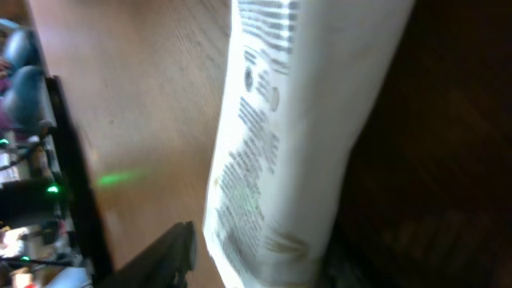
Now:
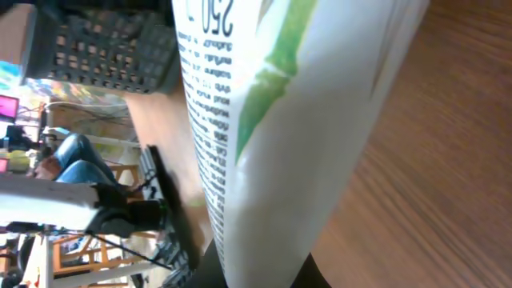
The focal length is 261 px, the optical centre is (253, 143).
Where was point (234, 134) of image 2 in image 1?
moved
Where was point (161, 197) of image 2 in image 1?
[58, 170]
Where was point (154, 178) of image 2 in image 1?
[49, 136]
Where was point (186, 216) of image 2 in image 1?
[94, 202]
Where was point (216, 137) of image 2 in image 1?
moved
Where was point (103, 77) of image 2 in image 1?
out of view
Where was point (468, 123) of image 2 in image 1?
out of view
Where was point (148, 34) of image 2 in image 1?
out of view
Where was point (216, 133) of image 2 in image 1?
moved
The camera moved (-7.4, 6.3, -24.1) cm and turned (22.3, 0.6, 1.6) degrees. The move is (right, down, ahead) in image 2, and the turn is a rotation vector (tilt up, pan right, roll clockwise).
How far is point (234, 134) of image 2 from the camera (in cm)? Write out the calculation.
In image 1: it moved, so can't triangulate
Depth by eye ≈ 5.8 cm
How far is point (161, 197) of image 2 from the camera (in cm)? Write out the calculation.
In image 1: (58, 170)
Lens distortion: small
With the camera's turn undone = (58, 170) rotated by (-22.3, -0.6, -1.6) degrees = (30, 290)
Parallax in x = 30 − 161 = -131 px
Pixels from centre = 30 − 253 = -223 px
Depth = (focal length × move right − pixels from centre × move ahead) ÷ parallax = (261 × (-7.4) − (-223) × (-24.1)) ÷ (-131) = (-1931.4 − 5374.3) ÷ (-131) = -7305.7 ÷ (-131) = 55.8 cm
